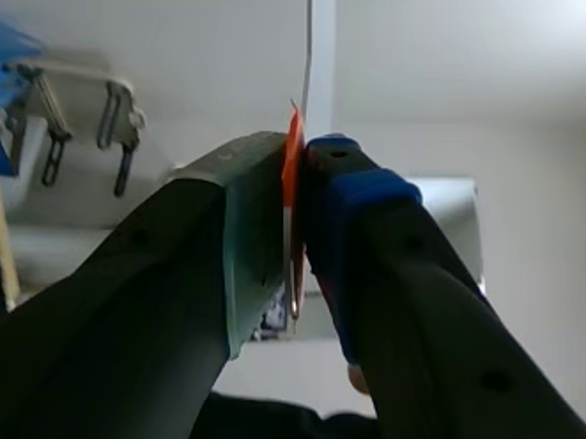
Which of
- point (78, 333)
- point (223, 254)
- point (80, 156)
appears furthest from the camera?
point (80, 156)

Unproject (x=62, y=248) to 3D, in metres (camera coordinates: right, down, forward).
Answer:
(-0.777, 0.093, 2.464)

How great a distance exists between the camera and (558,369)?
8.347 ft

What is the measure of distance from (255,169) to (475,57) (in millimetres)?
2136

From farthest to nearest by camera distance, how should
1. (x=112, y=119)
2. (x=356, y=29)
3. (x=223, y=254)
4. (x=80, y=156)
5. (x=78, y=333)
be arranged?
(x=80, y=156) > (x=112, y=119) > (x=356, y=29) > (x=223, y=254) > (x=78, y=333)

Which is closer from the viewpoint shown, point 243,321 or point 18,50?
point 243,321

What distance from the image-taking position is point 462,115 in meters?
2.57

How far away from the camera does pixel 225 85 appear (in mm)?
2338

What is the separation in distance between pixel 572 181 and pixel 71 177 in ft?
6.28

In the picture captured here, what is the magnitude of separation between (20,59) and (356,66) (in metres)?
1.00

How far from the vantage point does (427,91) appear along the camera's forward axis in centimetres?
236.5

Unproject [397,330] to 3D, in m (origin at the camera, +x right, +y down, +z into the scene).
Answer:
(0.012, 0.013, 0.080)

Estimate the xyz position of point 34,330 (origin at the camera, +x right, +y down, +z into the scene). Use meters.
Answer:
(-0.025, 0.011, 0.073)

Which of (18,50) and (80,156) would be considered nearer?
(18,50)

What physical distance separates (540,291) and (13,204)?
6.391 feet

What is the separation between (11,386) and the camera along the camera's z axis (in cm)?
6.5

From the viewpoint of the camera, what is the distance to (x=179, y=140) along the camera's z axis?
266.6 centimetres

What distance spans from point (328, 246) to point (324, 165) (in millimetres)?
13

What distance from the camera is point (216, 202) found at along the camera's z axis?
0.10 meters

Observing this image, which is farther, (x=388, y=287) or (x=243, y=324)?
(x=243, y=324)

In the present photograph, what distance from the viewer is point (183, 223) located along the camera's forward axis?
0.09m

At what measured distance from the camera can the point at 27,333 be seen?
0.07 meters

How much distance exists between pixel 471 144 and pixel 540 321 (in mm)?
725
